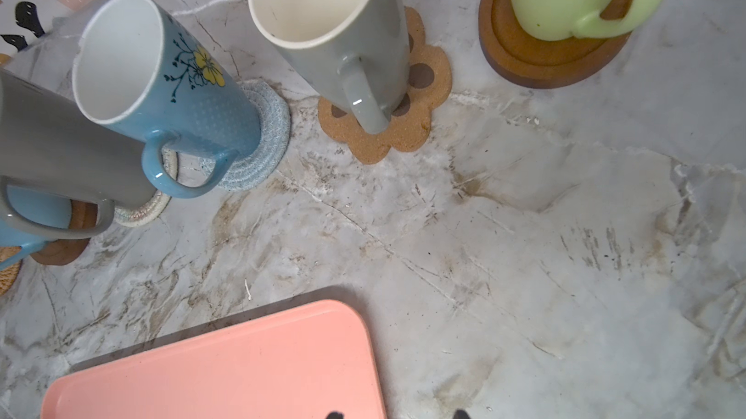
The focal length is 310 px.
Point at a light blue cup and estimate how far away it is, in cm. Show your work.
Pixel: (154, 89)
Edges: (122, 133), (206, 50)
Span in pixels = sqrt((206 - 122)^2 + (133 - 50)^2) = 118 px
Actual span ≈ 7.7 cm
Depth = focal length * actual span / span in pixels = 310 * 7.7 / 118 = 20.2 cm
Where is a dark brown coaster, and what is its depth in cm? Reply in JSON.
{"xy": [62, 251], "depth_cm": 35.1}
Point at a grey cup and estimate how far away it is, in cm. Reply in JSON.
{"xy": [32, 144], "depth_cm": 23.0}
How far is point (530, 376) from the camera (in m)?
0.21
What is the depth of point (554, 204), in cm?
21.9
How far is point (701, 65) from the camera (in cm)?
20.2
